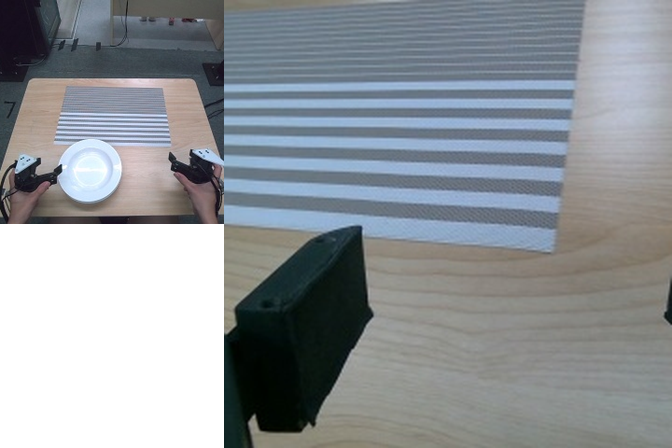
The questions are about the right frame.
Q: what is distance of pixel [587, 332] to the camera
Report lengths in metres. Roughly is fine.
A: Pixel [587, 332] sits 0.17 m from the camera.
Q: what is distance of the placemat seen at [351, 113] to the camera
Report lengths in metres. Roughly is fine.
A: The placemat seen at [351, 113] sits 0.31 m from the camera.
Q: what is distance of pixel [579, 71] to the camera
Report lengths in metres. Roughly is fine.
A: Pixel [579, 71] sits 0.29 m from the camera.
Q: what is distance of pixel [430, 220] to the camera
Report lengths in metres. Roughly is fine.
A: Pixel [430, 220] sits 0.23 m from the camera.
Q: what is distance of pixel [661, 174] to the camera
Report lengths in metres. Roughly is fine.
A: Pixel [661, 174] sits 0.21 m from the camera.
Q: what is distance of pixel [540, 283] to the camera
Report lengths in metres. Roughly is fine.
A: Pixel [540, 283] sits 0.19 m from the camera.
